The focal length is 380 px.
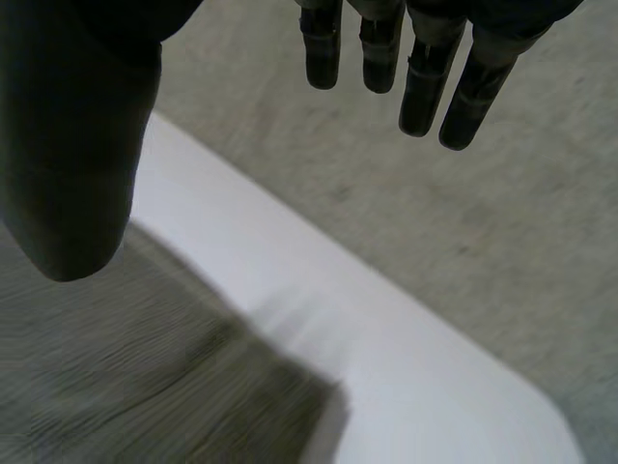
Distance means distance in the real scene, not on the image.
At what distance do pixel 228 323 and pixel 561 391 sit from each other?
0.51 metres

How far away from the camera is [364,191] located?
0.60 meters

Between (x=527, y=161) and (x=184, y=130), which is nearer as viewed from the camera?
(x=527, y=161)

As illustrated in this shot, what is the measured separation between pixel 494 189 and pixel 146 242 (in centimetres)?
45.8

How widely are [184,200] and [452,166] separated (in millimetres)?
374

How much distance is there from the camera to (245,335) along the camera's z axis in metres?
0.36

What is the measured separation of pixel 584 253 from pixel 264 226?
439mm

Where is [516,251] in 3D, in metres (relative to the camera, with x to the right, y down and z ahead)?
(0.299, 0.033, 0.538)

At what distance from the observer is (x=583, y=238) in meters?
0.51

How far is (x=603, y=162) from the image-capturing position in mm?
483

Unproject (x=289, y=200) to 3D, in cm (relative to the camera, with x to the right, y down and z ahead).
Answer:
(-2.8, -4.8, 64.5)

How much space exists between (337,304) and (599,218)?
1.189 ft

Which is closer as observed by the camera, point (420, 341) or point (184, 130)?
point (420, 341)

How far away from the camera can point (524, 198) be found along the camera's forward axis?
0.52 m

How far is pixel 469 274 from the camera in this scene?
22.28 inches

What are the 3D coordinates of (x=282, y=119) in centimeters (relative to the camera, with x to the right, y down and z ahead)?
(-3.8, -17.9, 62.4)

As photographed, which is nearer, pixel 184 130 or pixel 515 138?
pixel 515 138

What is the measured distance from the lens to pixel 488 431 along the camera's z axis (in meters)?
0.42

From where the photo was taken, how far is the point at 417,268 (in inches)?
23.28

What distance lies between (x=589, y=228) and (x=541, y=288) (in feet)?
0.33

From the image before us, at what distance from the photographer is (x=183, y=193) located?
499 mm
